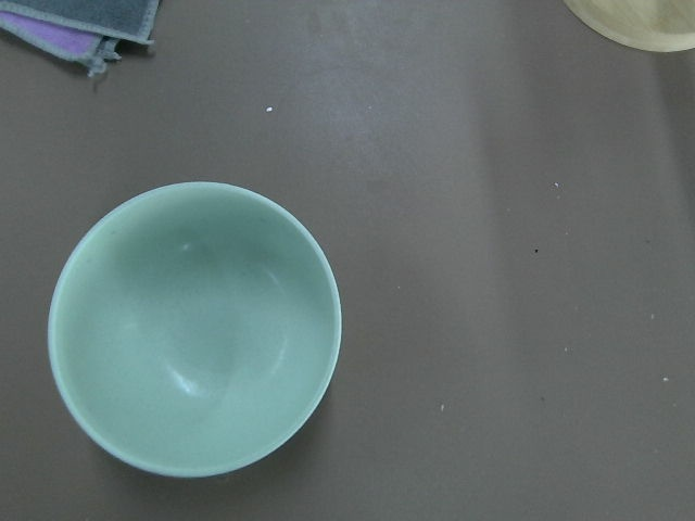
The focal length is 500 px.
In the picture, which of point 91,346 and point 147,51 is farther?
point 147,51

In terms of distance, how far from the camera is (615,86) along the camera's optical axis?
1.050ft

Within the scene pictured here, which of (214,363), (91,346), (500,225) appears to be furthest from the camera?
(500,225)

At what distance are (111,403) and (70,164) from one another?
0.147 m

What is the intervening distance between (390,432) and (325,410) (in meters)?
0.039

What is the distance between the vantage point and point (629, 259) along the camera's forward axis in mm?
304

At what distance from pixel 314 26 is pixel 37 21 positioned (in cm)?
16.8

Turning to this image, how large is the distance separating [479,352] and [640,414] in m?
0.100

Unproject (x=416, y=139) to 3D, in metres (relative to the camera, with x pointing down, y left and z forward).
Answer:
(-0.074, -0.042, 0.310)

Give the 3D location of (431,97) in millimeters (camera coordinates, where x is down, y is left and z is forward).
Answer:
(-101, -52, 314)

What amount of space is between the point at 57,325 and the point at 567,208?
0.937 ft

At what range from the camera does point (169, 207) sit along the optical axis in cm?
25.1

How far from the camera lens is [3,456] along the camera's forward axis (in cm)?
27.4

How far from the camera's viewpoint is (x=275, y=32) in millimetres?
317

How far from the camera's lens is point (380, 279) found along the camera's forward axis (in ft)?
0.976

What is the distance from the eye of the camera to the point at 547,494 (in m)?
0.284

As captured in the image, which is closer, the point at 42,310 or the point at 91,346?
the point at 91,346

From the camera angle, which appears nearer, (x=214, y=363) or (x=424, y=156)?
(x=214, y=363)

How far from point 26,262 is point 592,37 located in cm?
37.5

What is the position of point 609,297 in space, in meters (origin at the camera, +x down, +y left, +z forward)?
(0.023, -0.156, 0.301)

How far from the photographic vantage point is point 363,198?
304 millimetres

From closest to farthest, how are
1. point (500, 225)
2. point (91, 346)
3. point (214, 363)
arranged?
1. point (91, 346)
2. point (214, 363)
3. point (500, 225)

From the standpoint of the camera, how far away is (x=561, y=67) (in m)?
0.320
